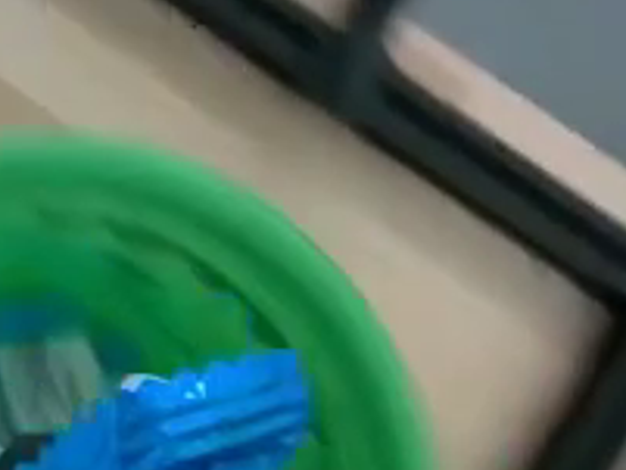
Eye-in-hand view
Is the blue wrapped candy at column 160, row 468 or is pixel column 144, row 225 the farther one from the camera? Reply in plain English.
Between pixel column 144, row 225 and the blue wrapped candy at column 160, row 468, the one that lies farther from the camera is pixel column 144, row 225.
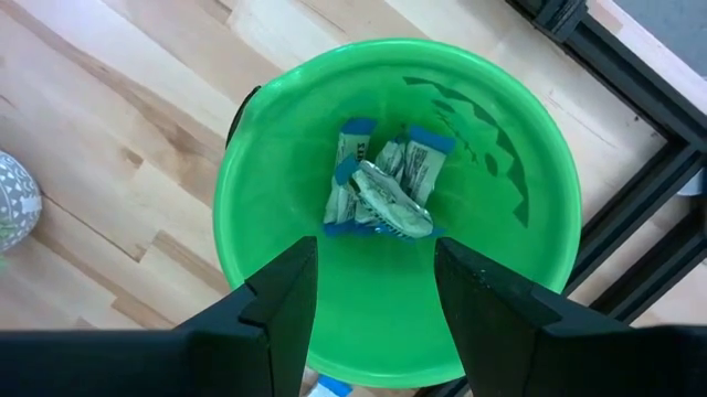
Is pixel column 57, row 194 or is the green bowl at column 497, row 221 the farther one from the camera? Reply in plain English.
Between the green bowl at column 497, row 221 and pixel column 57, row 194, the one that lies farther from the camera is pixel column 57, row 194.
